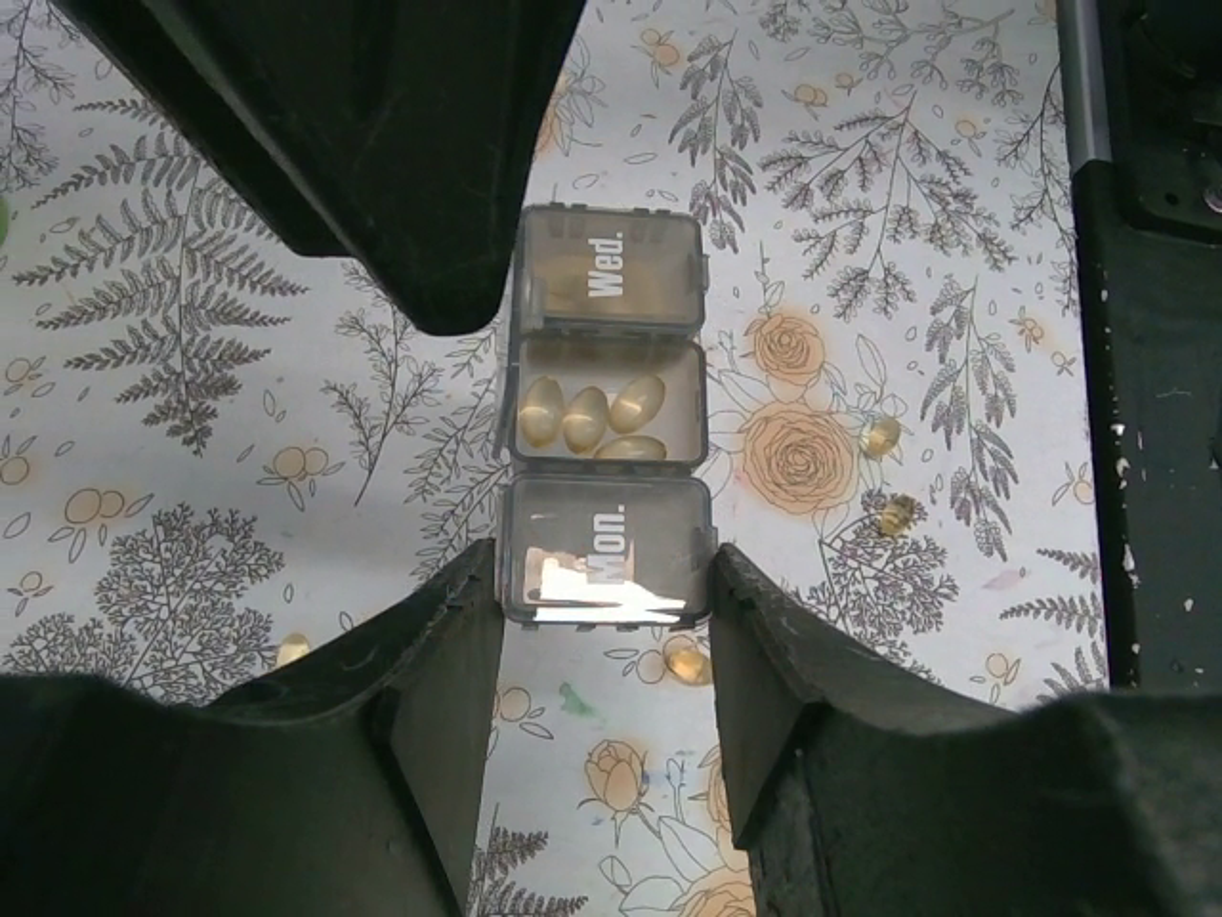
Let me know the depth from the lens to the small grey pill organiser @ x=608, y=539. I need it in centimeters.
13.5 centimeters
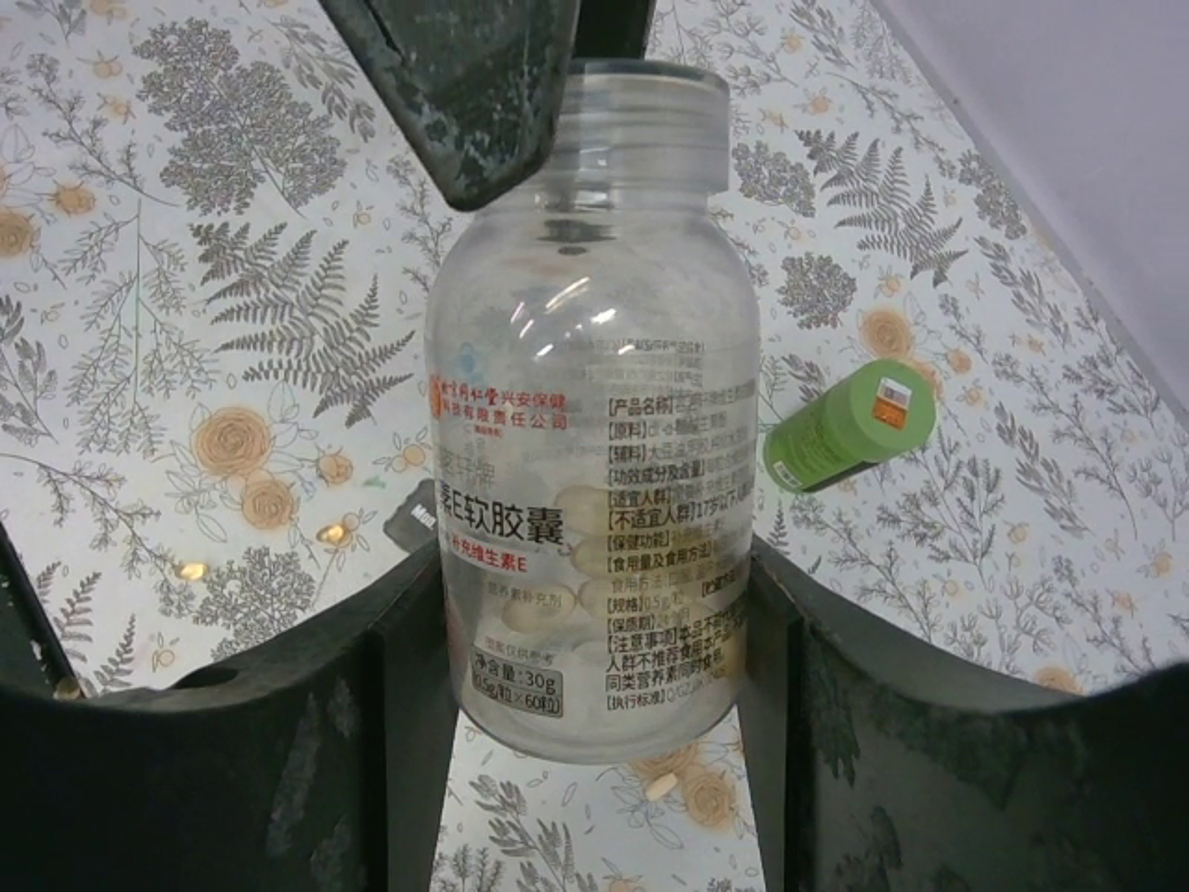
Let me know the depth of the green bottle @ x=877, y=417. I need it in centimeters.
36.7 centimeters
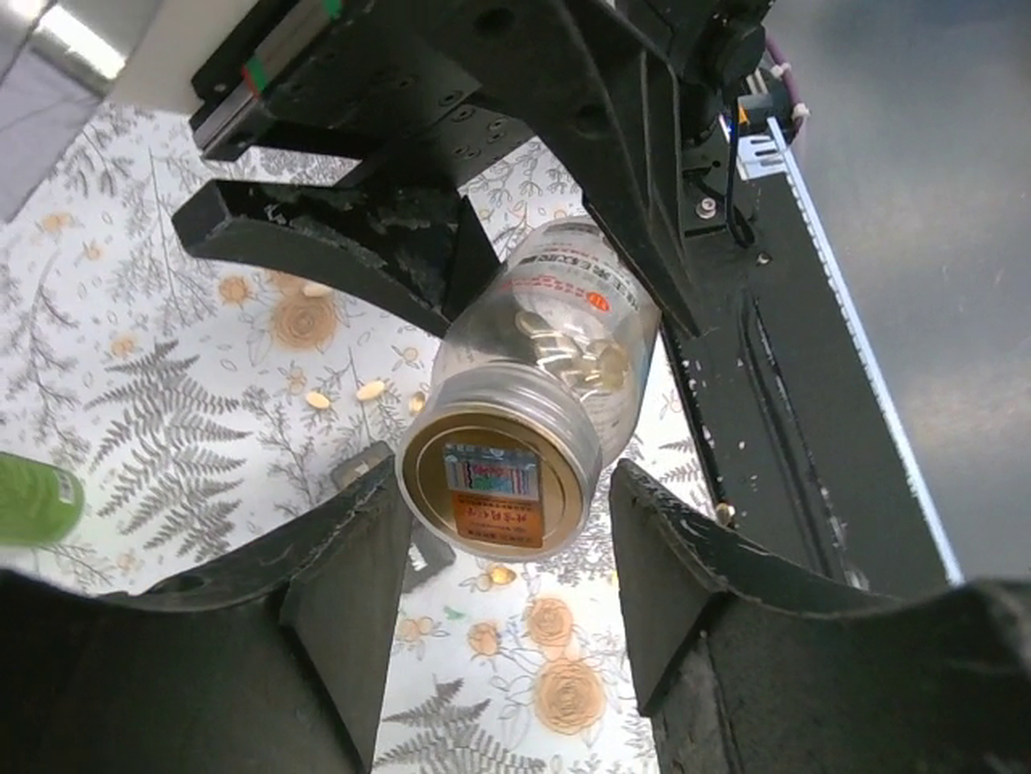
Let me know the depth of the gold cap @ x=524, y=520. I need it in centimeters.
12.5 centimeters
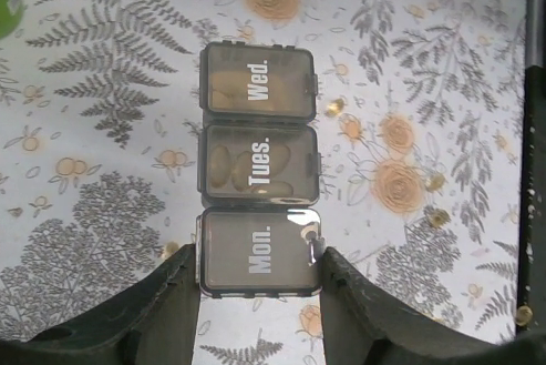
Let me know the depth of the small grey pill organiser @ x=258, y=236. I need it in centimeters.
13.5 centimeters
